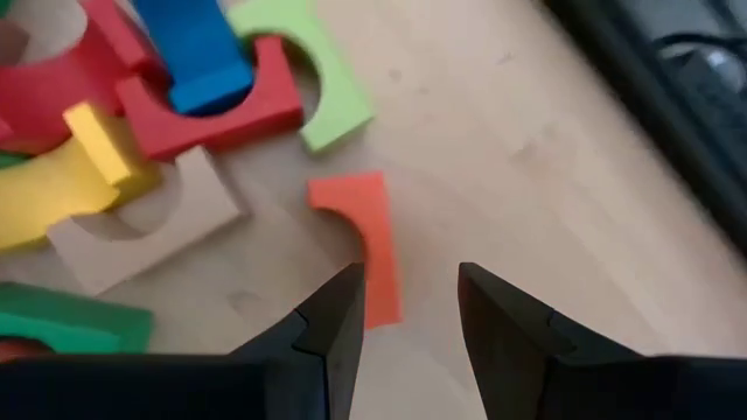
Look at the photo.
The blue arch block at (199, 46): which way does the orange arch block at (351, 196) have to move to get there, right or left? left
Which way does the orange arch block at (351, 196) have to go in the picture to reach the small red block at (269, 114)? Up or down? up
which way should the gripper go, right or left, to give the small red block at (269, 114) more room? right
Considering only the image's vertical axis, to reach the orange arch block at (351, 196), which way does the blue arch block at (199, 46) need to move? down
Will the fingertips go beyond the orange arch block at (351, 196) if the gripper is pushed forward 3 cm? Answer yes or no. no
